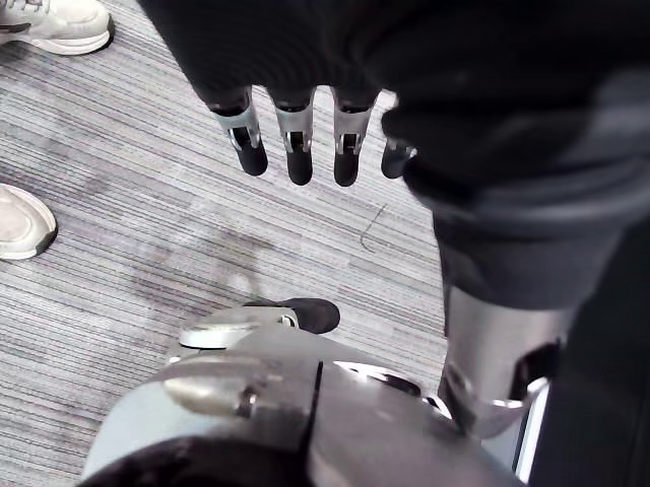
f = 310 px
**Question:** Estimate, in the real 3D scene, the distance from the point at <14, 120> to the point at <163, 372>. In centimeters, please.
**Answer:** They're about 67.4 centimeters apart.

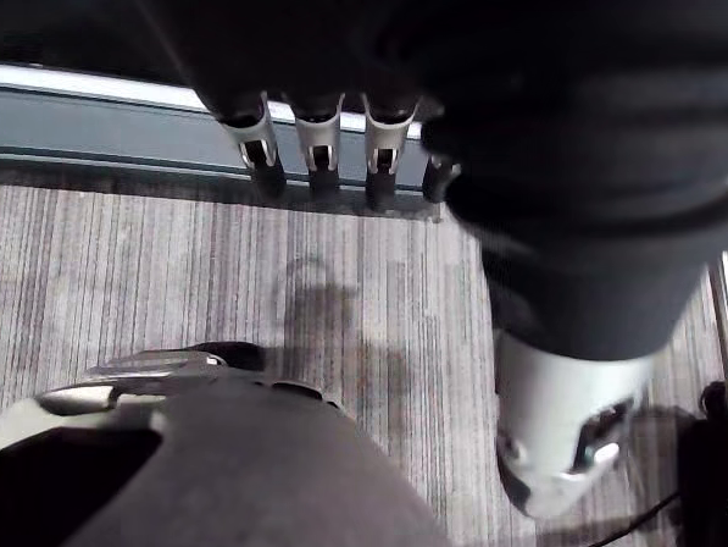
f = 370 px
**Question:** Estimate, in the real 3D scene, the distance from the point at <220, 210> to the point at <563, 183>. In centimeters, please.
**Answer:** They're about 58.4 centimeters apart.

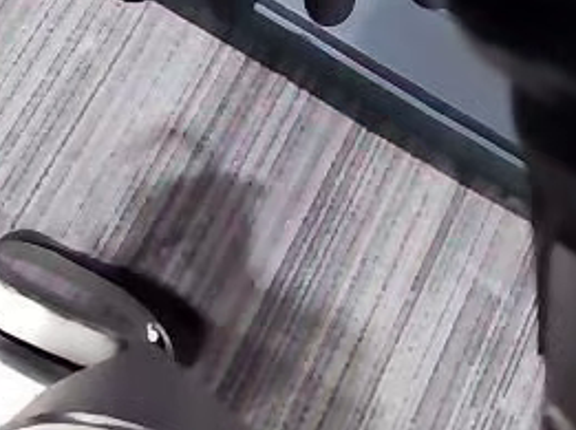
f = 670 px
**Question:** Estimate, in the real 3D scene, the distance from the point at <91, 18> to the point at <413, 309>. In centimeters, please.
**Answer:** They're about 37.8 centimeters apart.

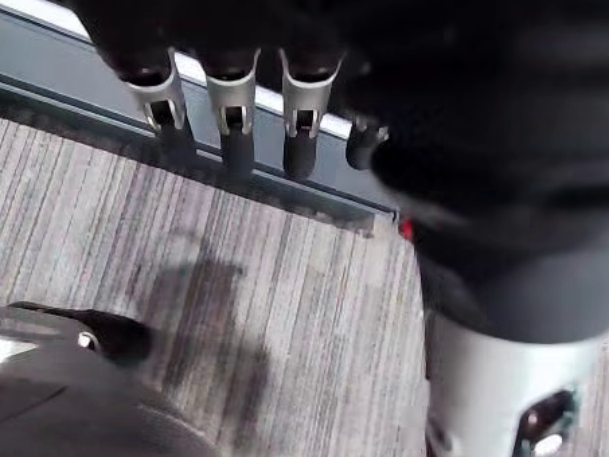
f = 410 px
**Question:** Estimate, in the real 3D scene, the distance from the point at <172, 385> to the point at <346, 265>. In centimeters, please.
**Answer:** They're about 30.9 centimeters apart.

